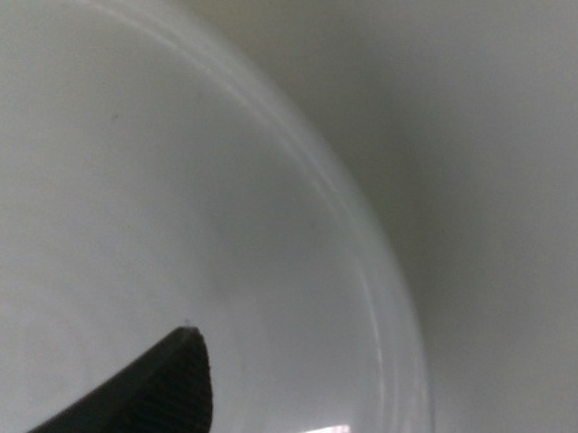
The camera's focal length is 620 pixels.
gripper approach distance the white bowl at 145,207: 1.8 cm
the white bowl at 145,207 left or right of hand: left
